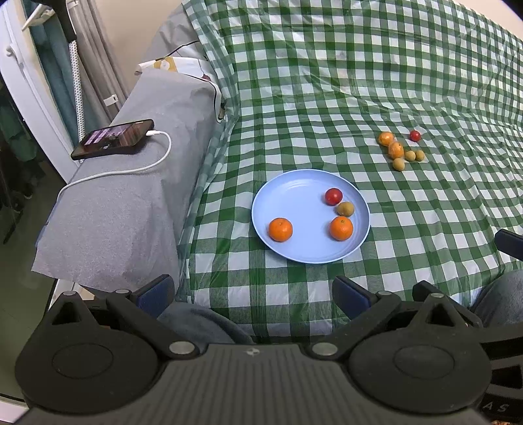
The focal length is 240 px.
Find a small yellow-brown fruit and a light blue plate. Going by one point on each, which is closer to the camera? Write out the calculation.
Small yellow-brown fruit: pixel (345, 208), depth ≈ 38.6 cm
Light blue plate: pixel (294, 193), depth ≈ 43.4 cm
Compare the depths: 38.6 < 43.4
Answer: small yellow-brown fruit
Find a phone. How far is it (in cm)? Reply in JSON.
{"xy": [113, 139], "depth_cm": 33.0}
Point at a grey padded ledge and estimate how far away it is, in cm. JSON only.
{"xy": [131, 203], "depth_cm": 28.5}
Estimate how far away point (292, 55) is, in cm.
56.8
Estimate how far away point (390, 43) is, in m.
0.503
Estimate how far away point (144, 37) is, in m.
0.685
